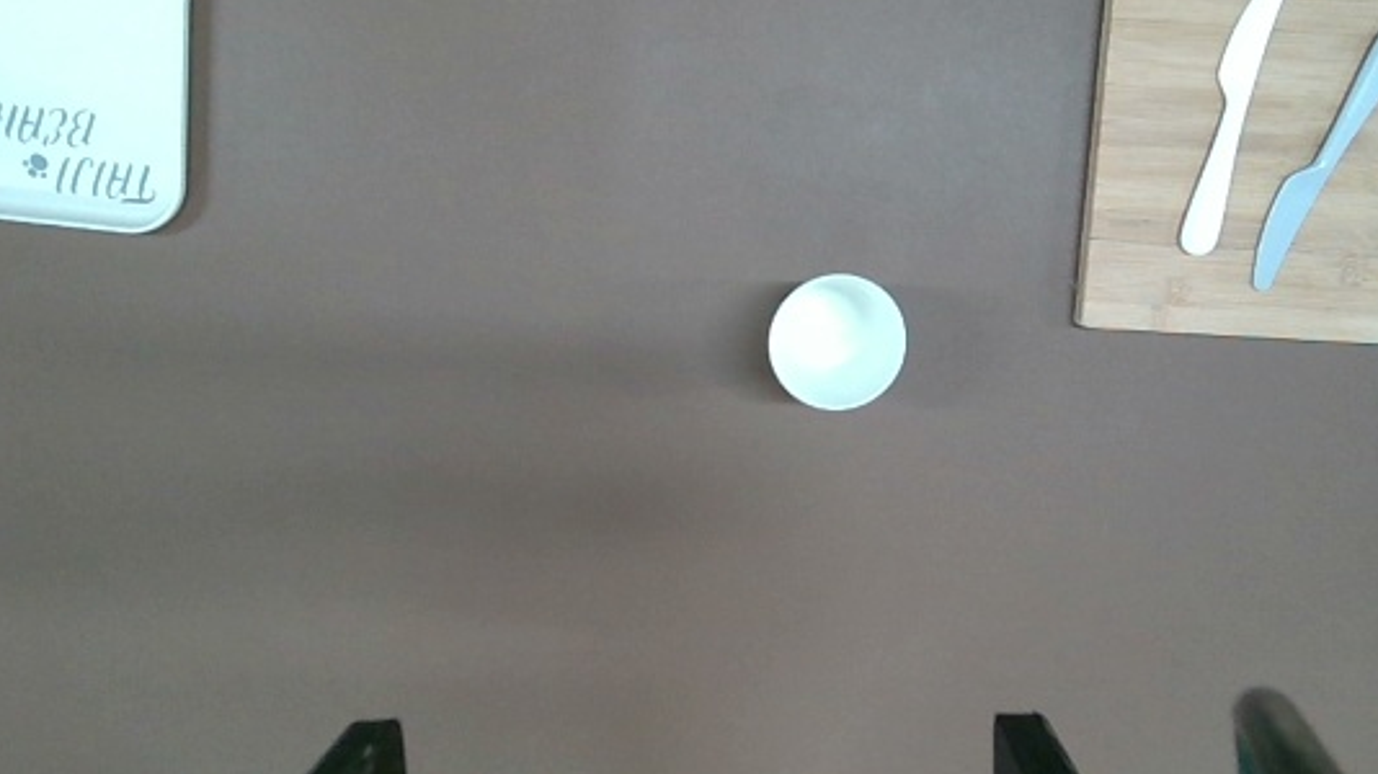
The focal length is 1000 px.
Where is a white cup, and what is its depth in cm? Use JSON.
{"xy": [837, 331], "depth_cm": 61.1}
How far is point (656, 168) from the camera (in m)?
0.623
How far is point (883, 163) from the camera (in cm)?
62.3
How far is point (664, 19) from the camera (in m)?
0.609
